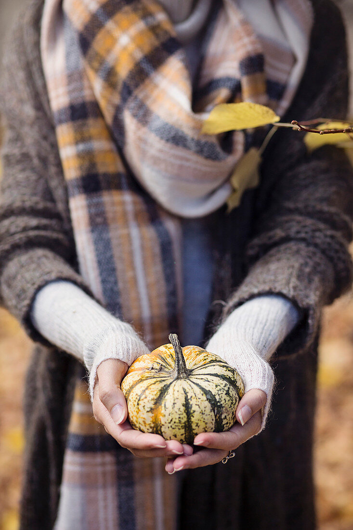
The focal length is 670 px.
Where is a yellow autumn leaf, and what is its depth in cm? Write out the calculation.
Position in the image: (238, 117)
Edges: (203, 122), (274, 112)
Span in the image = √((274 − 203)² + (122 − 112)²) = 72 px
Real span ≈ 6.7 cm
Distance = focal length × real span / span in the image = 670 × 6.7 / 72 = 62.3 cm
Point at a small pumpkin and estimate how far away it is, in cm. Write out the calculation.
Position in the image: (182, 391)
Edges: (121, 388), (242, 395)
Span in the image = √((242 − 121)² + (395 − 388)²) = 121 px
Real span ≈ 10.0 cm
Distance = focal length × real span / span in the image = 670 × 10.0 / 121 = 55.4 cm
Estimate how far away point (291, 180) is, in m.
0.772
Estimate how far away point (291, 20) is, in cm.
75.0
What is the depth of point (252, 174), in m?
0.770
